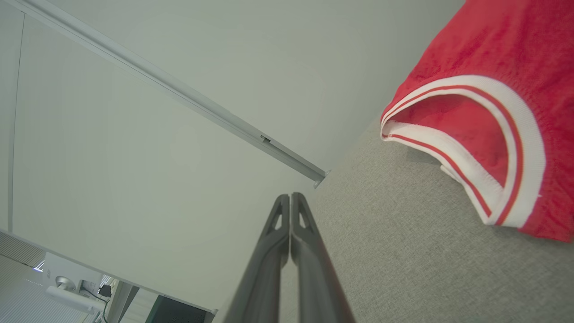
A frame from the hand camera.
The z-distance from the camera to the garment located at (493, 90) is 15.2cm.
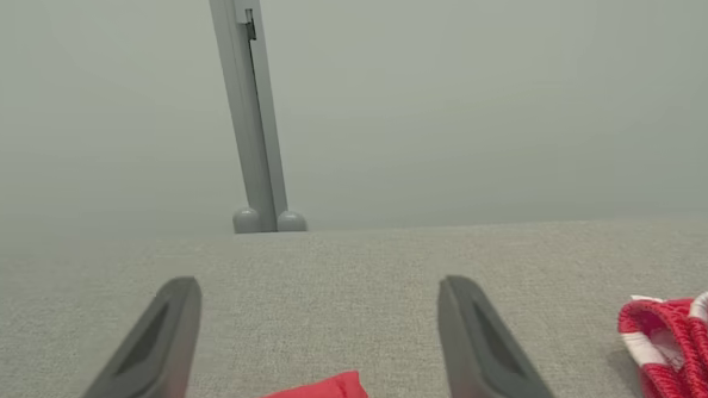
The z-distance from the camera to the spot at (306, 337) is 34.0cm.
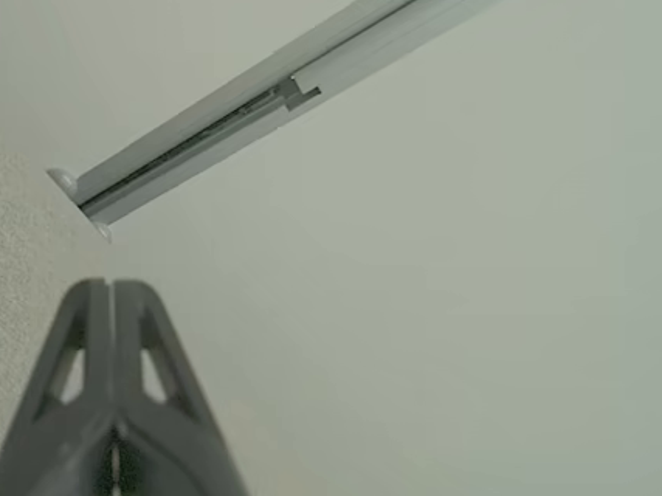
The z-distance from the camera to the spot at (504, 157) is 84.4cm.
